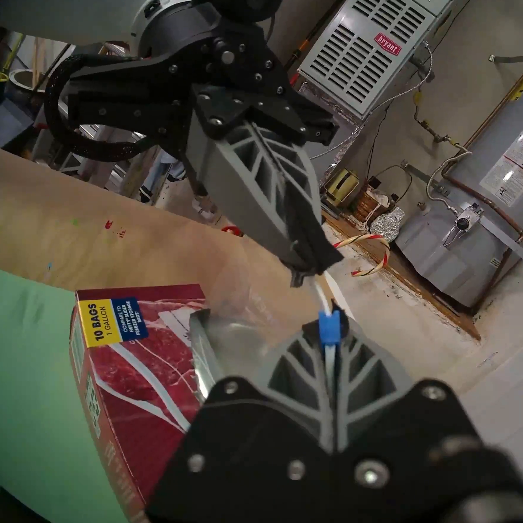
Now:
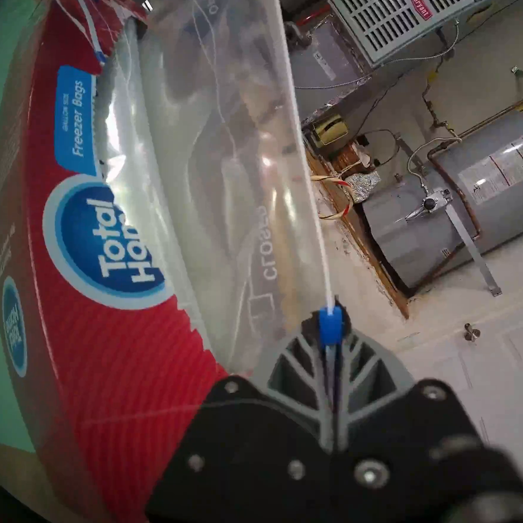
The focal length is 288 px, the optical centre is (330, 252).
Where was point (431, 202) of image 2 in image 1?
[465, 222]
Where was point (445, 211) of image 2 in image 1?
[481, 224]
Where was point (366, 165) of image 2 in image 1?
[386, 204]
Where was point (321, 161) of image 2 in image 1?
[344, 218]
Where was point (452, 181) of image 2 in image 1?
[476, 192]
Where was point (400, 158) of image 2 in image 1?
[417, 186]
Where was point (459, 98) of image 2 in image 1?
[450, 107]
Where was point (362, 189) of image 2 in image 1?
[391, 228]
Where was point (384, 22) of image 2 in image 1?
[359, 73]
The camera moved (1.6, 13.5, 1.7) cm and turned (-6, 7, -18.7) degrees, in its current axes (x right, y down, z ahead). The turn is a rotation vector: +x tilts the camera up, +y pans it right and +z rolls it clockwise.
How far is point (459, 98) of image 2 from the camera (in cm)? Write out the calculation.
Same point in image 1: (450, 107)
Lens distortion: too large to triangulate
Depth ≈ 170.4 cm
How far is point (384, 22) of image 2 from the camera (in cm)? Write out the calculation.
Same point in image 1: (359, 73)
Lens distortion: too large to triangulate
Depth ≈ 105.6 cm
